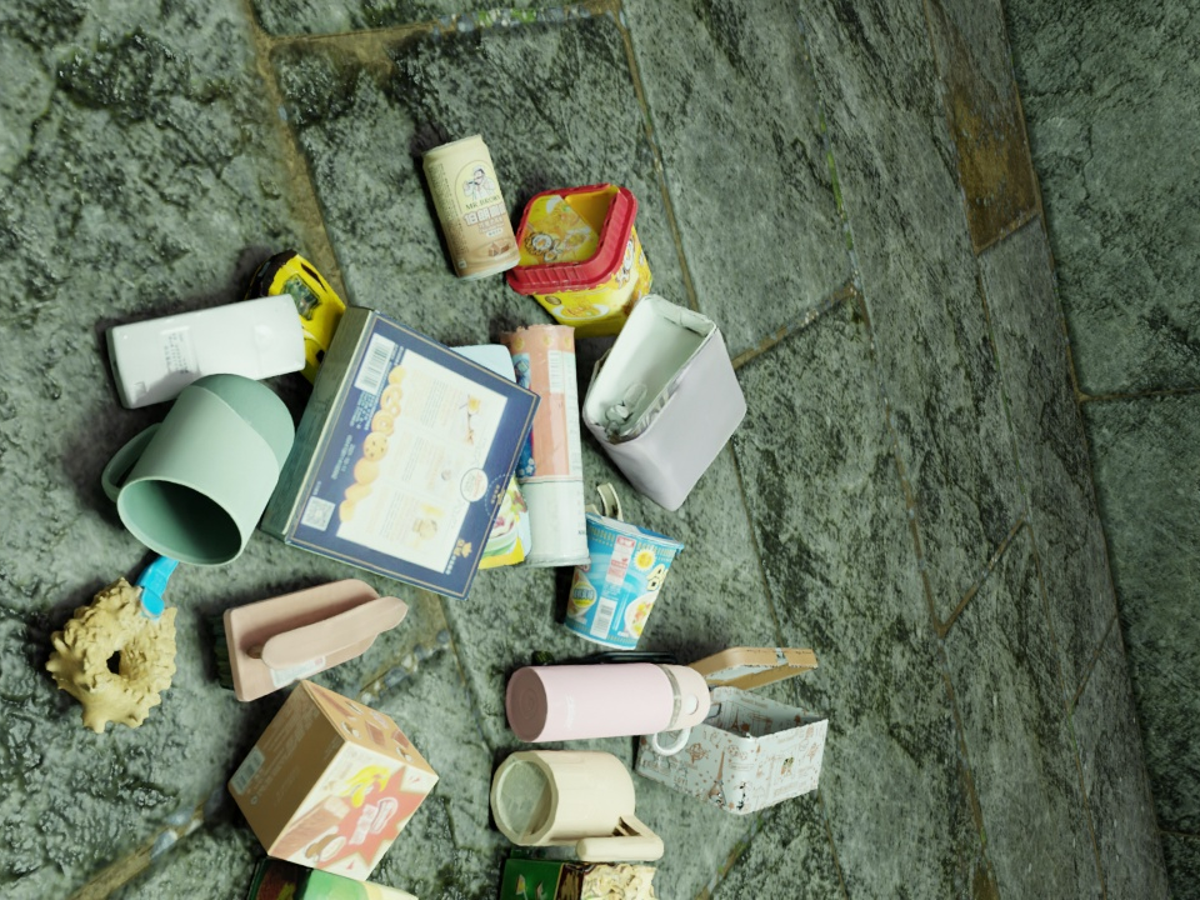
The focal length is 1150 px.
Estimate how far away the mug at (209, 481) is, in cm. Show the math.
Edge pixels: (141, 542), (282, 401)
True size ≈ 12.9 cm
Apparent size = √((282 - 141)² + (542 - 401)²) = 199 px
Distance from the camera = focal length · true size / apparent size = 1150 · 12.9 / 199 = 74.5 cm
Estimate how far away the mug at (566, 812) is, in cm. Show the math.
Edge pixels: (494, 775), (663, 852)
True size ≈ 16.1 cm
Apparent size = √((663 - 494)² + (852 - 775)²) = 186 px
Distance from the camera = focal length · true size / apparent size = 1150 · 16.1 / 186 = 99.5 cm
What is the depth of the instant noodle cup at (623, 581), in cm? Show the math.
Edge pixels: (635, 526), (598, 644)
True size ≈ 11.6 cm
Apparent size = √((635 - 598)² + (644 - 526)²) = 124 px
Distance from the camera = focal length · true size / apparent size = 1150 · 11.6 / 124 = 107.6 cm
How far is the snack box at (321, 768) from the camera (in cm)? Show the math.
Edge pixels: (381, 712), (278, 859)
True size ≈ 12.5 cm
Apparent size = √((381 - 278)² + (859 - 712)²) = 179 px
Distance from the camera = focal length · true size / apparent size = 1150 · 12.5 / 179 = 80.3 cm
